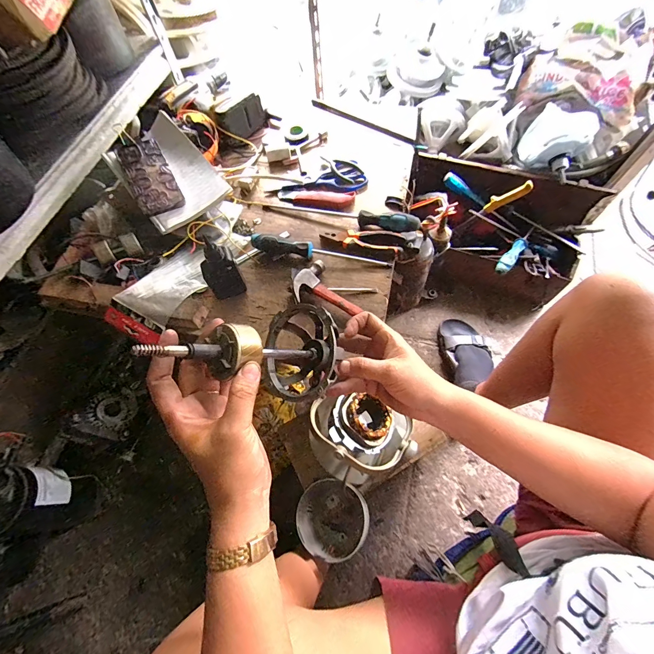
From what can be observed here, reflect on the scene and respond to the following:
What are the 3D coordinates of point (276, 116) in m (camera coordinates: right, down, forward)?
(-0.119, -0.501, 0.785)

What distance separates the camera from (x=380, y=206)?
2.154 ft

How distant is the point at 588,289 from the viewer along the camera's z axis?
411 millimetres

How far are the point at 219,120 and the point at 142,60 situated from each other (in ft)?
0.854

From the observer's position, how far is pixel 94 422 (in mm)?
662

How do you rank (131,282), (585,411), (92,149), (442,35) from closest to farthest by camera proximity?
(585,411) < (131,282) < (92,149) < (442,35)

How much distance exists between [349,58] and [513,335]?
0.866 meters

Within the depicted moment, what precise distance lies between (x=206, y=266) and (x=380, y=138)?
496 millimetres

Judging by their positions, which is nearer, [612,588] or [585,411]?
[612,588]

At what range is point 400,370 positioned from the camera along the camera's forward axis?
32.3 centimetres

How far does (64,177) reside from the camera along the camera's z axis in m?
0.623

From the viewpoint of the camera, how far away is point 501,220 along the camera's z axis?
2.797 ft

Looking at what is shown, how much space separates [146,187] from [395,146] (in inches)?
20.14

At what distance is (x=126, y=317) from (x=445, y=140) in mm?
847

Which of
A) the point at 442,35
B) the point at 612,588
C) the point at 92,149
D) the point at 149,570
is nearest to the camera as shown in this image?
the point at 612,588

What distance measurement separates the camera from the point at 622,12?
65.6 centimetres

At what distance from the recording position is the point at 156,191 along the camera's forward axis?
0.602 m

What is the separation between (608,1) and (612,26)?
0.195 ft

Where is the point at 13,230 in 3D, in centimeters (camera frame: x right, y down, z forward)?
(-53.4, -16.4, 56.1)

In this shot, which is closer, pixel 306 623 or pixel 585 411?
pixel 306 623

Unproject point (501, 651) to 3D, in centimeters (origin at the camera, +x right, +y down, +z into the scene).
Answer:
(13.1, 24.5, 24.8)

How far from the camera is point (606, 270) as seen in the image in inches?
41.21

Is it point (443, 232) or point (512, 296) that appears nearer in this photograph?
point (443, 232)
